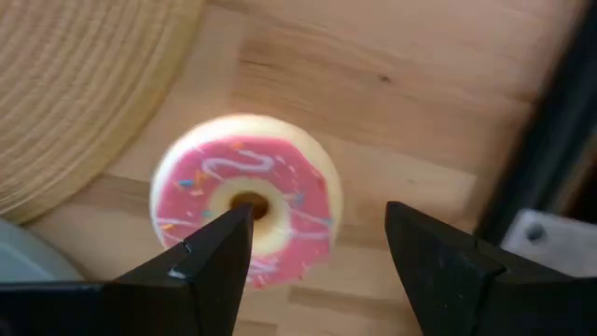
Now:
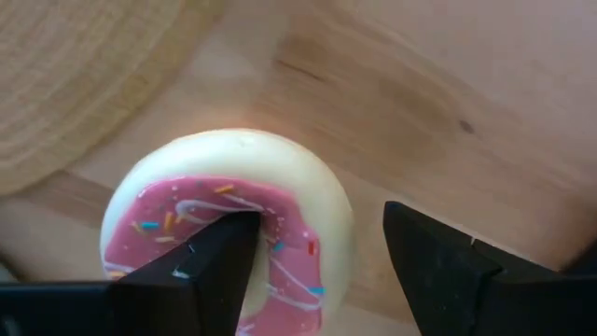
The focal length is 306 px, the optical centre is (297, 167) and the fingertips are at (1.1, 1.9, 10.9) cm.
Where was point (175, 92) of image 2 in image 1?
[173, 98]
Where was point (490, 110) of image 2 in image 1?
[400, 64]
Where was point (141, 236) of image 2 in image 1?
[181, 191]
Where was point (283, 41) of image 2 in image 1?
[242, 45]
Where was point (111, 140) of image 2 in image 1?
[133, 143]
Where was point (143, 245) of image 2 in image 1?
[183, 199]
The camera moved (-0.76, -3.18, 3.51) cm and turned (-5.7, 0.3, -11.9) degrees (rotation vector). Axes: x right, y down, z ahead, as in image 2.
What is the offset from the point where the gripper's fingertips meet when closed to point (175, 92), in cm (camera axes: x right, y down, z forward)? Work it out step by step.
Match in image 1: (173, 98)
Lens distortion: small
Corrected for the turn = (173, 98) rotated by (5.7, -0.3, 11.9) degrees = (188, 40)
Shift in y = 40 - 92 = -52 px
Pixels from centre = 40 - 167 = -127 px
Depth = (focal length × move down - pixels from centre × move ahead) / shift = (306 × (-3.18) - (-127) × 3.51) / (-52) = (-973.08 - (-445.77)) / (-52) = -527.31 / (-52) = 10.1 cm
Right of the camera = (x - centre x) × depth / focal length = (175 - 297) × 10.1 / 306 = -4.0 cm
Down from the camera = (y - centre y) × depth / focal length = (92 - 167) × 10.1 / 306 = -2.5 cm
From the fingertips = (right, down, depth) - fingertips = (-4.0, -2.5, 10.1) - (1.1, 1.9, 10.9) = (-5.1, -4.4, -0.8) cm
Would the fingertips close on that exact spot? no
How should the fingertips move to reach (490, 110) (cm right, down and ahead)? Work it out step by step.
Match in image 1: (400, 64)
Lens distortion: small
Corrected for the turn = (400, 64) rotated by (5.7, -0.3, 11.9) degrees = (425, 54)
Shift in x = 425 - 490 = -65 px
Pixels from centre = 425 - 297 = 128 px
Depth = (focal length × move right - pixels from centre × move ahead) / shift = (306 × (-0.76) - 128 × 3.51) / (-65) = (-232.56 - 449.28) / (-65) = -681.84 / (-65) = 10.5 cm
Right of the camera = (x - centre x) × depth / focal length = (490 - 297) × 10.5 / 306 = 6.6 cm
Down from the camera = (y - centre y) × depth / focal length = (110 - 167) × 10.5 / 306 = -2.0 cm
From the fingertips = (right, down, depth) - fingertips = (6.6, -2.0, 10.5) - (1.1, 1.9, 10.9) = (5.5, -3.9, -0.4) cm
Would the fingertips close on that exact spot? no
